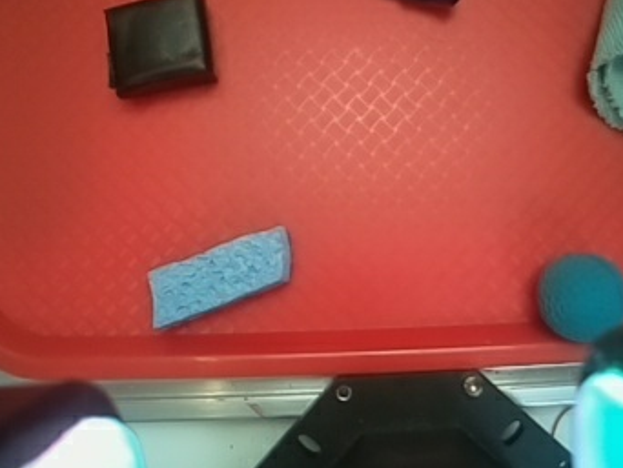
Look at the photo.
What's the depth of pixel x=354, y=246 in this frame? Use cm.
29.4 cm.
Estimate how far from the lens the blue ball at x=585, y=295 is. Use cm.
26.4 cm.
At what distance from the camera does pixel x=266, y=406 appear? Use cm.
29.7 cm.
